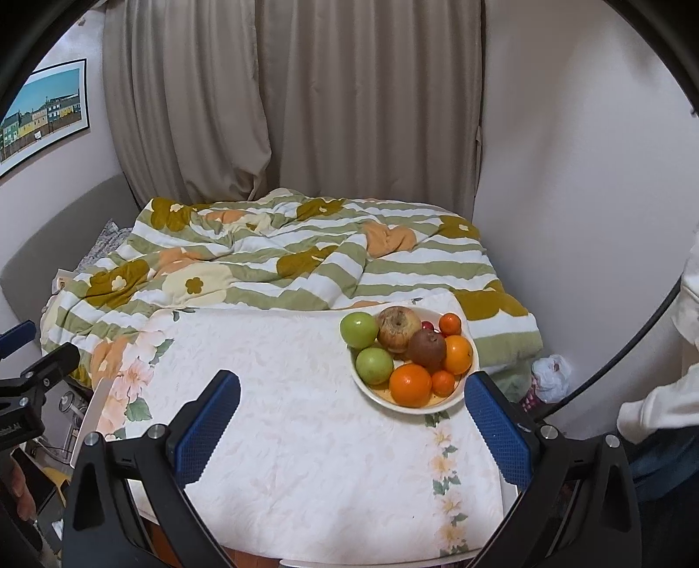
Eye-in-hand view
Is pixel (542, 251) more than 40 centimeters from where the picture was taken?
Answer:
yes
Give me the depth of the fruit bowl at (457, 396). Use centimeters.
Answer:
33.0
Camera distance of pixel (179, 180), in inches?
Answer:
48.8
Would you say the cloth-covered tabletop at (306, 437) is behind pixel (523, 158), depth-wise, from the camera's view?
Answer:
no
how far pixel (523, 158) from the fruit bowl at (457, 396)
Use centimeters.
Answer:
98.1
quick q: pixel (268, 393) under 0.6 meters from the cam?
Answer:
yes
